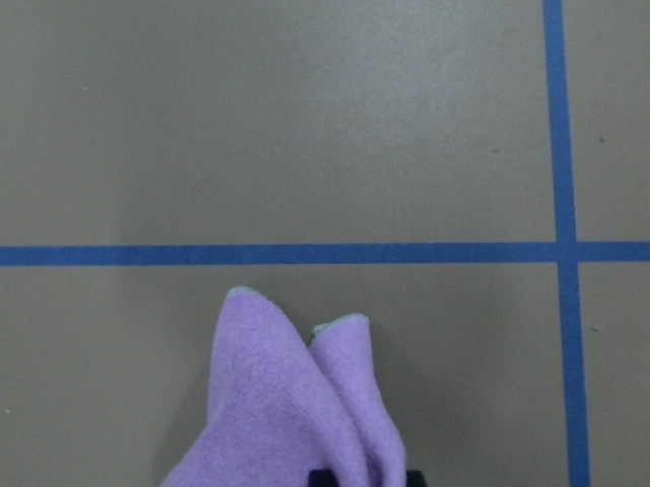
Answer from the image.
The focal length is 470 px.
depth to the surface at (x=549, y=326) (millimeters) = 228
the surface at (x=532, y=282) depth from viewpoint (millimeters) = 230
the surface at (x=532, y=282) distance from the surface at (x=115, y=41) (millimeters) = 249
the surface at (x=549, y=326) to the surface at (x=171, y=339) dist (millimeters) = 185
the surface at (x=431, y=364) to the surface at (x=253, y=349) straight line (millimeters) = 89
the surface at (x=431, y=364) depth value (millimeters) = 227
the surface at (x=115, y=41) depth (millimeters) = 250
